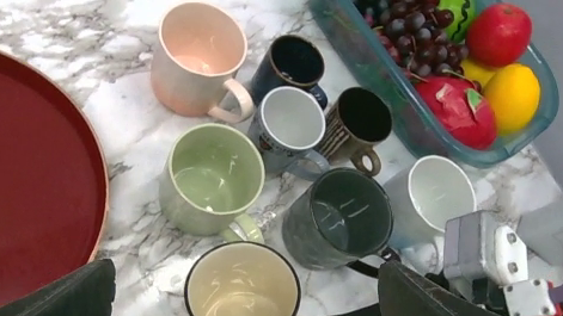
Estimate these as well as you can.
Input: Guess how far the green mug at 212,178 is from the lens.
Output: 0.502 meters
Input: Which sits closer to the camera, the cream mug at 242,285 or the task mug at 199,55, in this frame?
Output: the cream mug
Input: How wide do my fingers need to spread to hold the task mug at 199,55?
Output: 0.089 meters
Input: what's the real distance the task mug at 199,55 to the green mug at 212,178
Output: 0.135 meters
